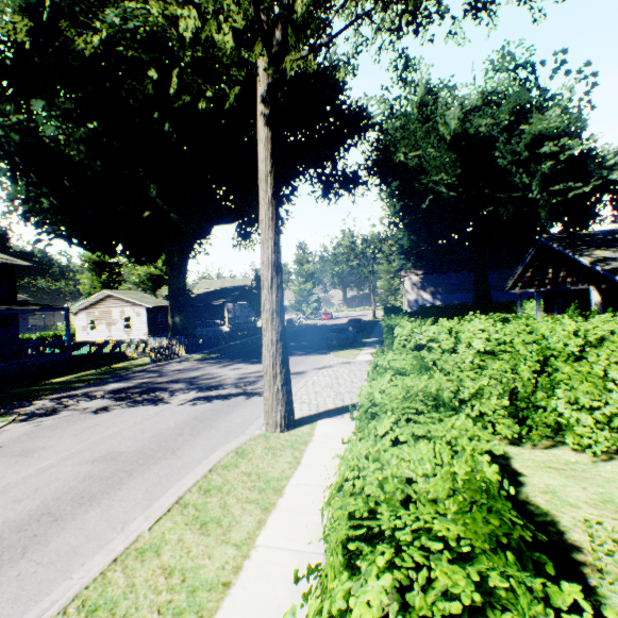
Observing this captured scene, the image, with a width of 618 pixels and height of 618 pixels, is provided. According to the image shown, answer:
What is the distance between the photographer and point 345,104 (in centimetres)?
3057

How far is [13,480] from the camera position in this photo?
7.87 meters

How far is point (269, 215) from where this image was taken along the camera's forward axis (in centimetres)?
976

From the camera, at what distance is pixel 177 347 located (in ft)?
88.1

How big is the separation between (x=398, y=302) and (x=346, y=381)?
59.3 metres

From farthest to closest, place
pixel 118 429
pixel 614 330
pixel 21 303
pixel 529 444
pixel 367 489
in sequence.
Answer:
pixel 21 303 → pixel 118 429 → pixel 529 444 → pixel 614 330 → pixel 367 489

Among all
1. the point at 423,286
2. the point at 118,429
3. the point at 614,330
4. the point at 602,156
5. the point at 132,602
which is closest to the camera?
the point at 132,602

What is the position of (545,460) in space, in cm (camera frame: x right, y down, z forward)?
(502, 321, 737)

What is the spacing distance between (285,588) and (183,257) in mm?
28694

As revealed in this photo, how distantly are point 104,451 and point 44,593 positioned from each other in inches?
197

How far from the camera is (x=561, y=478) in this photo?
664cm

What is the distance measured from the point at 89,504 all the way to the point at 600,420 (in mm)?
10486

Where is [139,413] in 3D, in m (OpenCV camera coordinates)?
(-6.24, 3.83, 12.49)

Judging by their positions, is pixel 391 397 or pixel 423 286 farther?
pixel 423 286

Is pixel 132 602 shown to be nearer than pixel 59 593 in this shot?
Yes

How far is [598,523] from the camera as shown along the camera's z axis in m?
5.31

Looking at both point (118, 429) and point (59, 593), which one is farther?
point (118, 429)

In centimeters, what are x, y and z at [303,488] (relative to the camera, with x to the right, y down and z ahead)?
(-11, 347, 662)

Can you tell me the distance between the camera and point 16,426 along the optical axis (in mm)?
11875

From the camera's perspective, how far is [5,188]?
17332mm

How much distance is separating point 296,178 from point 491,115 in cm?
1906

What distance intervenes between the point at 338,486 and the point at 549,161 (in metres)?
37.5

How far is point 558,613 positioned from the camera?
3.92 metres
